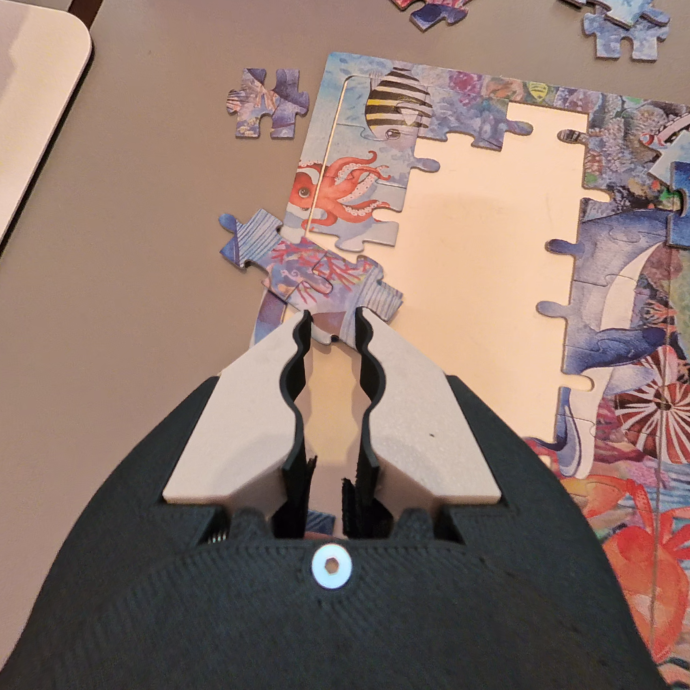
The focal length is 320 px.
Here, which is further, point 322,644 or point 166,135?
point 166,135

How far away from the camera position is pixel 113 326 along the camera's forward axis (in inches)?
6.38

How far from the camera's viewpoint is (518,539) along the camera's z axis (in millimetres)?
57

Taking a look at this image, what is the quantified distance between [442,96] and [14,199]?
24.9 centimetres

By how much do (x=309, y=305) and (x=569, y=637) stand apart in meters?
0.138

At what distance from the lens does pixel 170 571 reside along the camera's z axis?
0.048 metres

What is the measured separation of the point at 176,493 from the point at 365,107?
8.41 inches

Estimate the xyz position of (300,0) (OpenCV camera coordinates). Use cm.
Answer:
(-2.9, -21.7, 20.0)

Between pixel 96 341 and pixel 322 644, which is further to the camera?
pixel 96 341

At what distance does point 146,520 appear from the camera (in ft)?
0.189

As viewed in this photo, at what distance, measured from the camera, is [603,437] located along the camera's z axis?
154 millimetres

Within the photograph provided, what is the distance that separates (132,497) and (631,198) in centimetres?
25.1

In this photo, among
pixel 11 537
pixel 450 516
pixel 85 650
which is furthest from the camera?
pixel 11 537

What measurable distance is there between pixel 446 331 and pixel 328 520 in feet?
0.352

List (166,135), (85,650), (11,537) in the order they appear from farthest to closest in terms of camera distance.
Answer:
(166,135), (11,537), (85,650)

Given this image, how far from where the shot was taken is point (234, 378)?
3.64 inches

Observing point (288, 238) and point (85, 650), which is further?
point (288, 238)

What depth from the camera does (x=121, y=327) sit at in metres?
0.162

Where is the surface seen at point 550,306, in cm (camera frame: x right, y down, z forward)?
(10.3, -2.0, 16.5)

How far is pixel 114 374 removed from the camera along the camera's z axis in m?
0.158

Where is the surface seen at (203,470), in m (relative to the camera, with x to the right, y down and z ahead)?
(-0.030, 0.027, 0.066)

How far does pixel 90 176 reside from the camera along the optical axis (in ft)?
0.582

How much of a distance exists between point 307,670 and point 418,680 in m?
0.014
